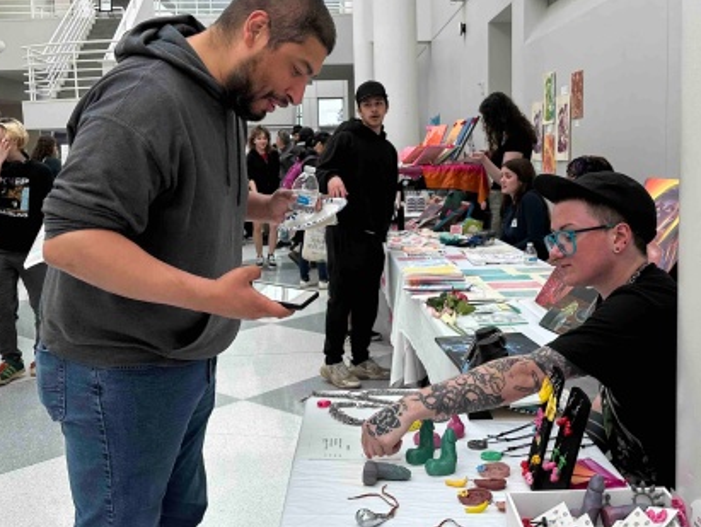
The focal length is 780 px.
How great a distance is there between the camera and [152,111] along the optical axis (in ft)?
3.82

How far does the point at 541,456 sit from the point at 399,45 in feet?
19.0

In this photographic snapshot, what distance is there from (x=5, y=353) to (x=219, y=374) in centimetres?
129

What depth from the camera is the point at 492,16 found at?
732 centimetres

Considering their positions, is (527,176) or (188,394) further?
(527,176)

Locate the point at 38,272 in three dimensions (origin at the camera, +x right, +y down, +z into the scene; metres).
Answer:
(-1.67, 0.04, 4.20)

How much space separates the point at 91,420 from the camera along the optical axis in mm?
1321

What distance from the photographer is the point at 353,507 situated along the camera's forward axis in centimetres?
136

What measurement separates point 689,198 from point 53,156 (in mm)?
6705

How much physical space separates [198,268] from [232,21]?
1.38ft

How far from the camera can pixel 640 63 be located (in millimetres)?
3632

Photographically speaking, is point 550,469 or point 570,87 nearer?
point 550,469

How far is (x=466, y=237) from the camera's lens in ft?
15.9

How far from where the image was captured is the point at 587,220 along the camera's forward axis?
1.72 m

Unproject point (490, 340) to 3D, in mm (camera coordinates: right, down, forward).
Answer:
(394, 215, 2184)

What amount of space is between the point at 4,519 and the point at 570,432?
7.59ft

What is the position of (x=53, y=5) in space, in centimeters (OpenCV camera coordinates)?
(-770, -669, 2011)

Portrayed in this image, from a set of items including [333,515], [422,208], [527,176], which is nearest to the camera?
[333,515]

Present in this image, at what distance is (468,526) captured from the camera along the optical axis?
4.24 ft

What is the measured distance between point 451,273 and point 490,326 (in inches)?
49.5

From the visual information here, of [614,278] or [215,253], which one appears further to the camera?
[614,278]

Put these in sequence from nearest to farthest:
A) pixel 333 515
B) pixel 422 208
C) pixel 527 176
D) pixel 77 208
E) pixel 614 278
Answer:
1. pixel 77 208
2. pixel 333 515
3. pixel 614 278
4. pixel 527 176
5. pixel 422 208

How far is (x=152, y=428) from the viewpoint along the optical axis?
53.3 inches
